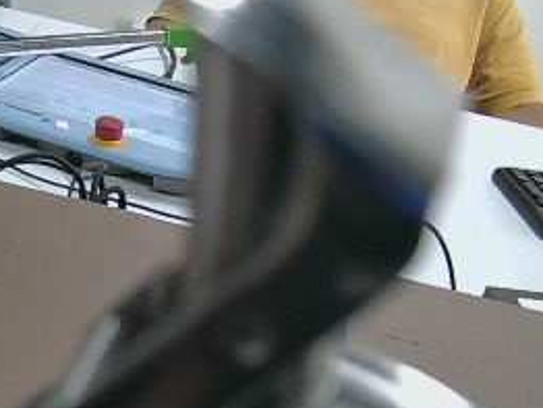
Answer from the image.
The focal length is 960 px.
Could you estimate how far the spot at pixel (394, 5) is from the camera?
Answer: around 156.7cm
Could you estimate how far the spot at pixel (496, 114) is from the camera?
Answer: around 157.5cm
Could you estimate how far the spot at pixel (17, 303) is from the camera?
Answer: around 53.8cm
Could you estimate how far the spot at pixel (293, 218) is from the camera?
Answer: around 11.6cm
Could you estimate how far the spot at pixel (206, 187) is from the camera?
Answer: around 12.1cm
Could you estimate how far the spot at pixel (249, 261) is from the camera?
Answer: around 12.0cm
